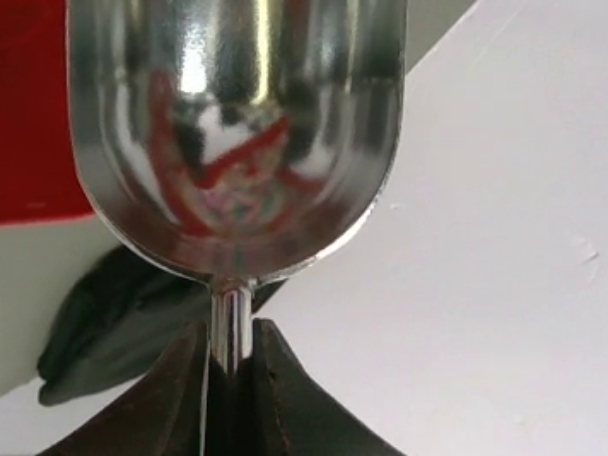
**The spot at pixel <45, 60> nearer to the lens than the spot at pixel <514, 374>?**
Yes.

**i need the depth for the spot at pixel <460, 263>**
Approximately 20.2 inches.

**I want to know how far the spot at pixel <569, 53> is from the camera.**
Approximately 16.2 inches.

